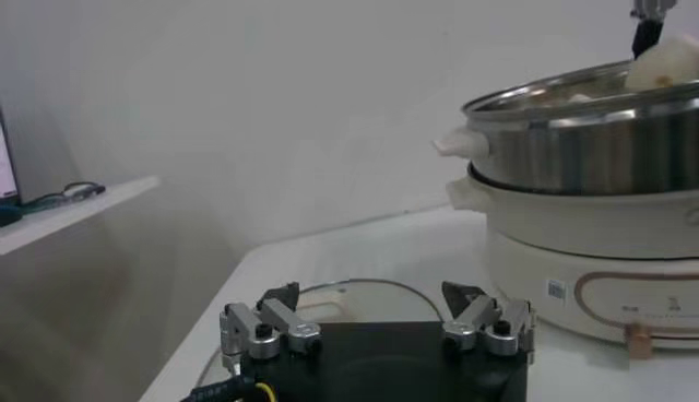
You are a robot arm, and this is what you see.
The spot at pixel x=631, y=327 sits 11.4 inches from the camera.
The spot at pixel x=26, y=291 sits 33.0 inches from the camera.
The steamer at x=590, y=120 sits 10.1 inches from the camera.
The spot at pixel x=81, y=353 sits 34.8 inches from the camera.
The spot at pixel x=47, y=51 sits 27.1 inches from the camera.
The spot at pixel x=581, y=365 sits 12.1 inches from the camera.
